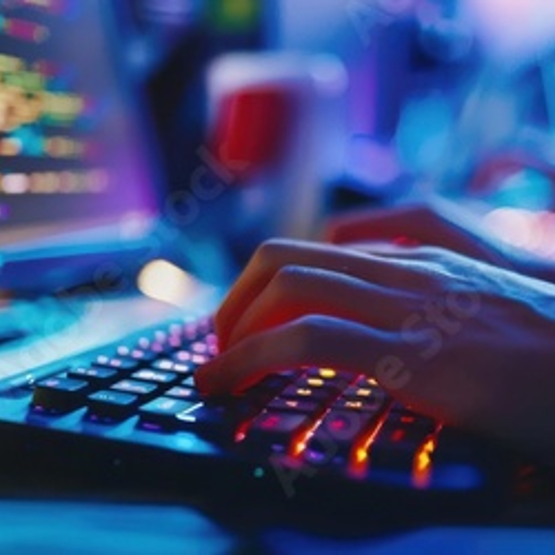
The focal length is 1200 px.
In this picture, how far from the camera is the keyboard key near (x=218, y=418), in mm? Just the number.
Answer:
312
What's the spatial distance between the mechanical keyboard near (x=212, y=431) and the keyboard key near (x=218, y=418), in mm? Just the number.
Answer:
6
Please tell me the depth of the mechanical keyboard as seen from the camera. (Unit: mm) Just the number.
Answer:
307
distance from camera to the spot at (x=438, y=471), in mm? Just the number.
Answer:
295
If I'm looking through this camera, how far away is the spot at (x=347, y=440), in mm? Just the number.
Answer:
303
